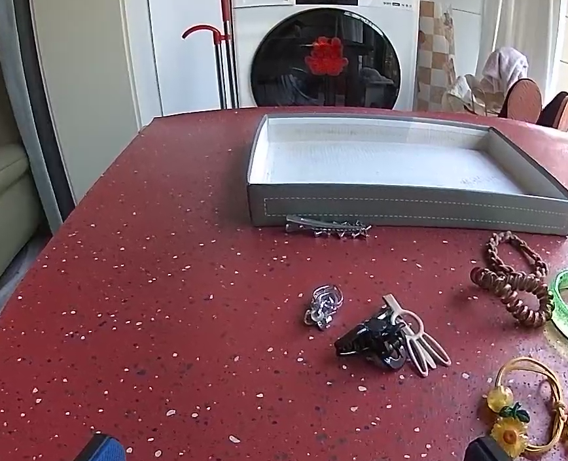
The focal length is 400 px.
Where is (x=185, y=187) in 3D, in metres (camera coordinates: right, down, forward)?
(-0.097, -0.045, 0.395)

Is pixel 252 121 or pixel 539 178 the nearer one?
pixel 539 178

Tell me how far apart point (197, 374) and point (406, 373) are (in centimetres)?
10.9

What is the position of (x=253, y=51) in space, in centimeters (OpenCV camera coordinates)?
(-9.8, -58.8, 122.5)

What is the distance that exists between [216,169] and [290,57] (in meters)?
0.959

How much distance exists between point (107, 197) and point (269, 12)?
1.017m

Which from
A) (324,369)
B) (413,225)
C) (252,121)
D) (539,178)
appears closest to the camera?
(324,369)

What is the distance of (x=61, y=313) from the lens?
246mm

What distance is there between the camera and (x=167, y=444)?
0.161m

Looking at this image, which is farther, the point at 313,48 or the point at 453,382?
the point at 313,48

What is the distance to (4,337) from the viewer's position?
22.5 cm

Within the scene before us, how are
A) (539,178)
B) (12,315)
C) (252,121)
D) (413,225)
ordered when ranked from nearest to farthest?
1. (12,315)
2. (413,225)
3. (539,178)
4. (252,121)

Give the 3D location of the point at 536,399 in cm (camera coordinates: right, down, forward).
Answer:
(13.4, 8.2, 16.8)

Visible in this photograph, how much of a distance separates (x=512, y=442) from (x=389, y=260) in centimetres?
15.3

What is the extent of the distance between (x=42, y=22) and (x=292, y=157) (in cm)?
91.8

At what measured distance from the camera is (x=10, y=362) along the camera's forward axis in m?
0.206

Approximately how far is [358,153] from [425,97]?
111.0cm

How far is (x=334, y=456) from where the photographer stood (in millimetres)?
153

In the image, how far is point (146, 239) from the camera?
31.6cm

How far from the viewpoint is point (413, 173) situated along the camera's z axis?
39.5 cm

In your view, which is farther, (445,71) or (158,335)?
(445,71)

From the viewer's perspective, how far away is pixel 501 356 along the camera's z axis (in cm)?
19.6

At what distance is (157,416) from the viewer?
17.4 cm
